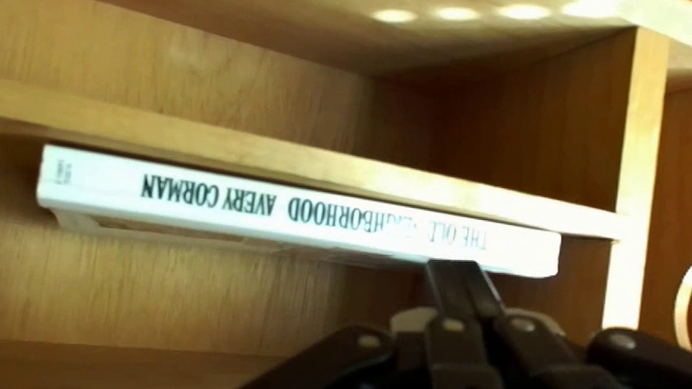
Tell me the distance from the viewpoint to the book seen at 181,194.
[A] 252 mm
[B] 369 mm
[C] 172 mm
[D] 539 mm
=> [C]
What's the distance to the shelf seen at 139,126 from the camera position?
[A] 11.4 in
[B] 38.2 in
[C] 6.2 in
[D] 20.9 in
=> [C]
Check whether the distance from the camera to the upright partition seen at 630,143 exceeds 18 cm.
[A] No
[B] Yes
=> [B]
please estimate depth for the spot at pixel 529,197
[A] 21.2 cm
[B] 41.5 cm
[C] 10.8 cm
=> [A]
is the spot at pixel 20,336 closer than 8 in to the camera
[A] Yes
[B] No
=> [B]
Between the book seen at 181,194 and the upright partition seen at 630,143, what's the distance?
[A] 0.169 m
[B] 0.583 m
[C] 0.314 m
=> [A]
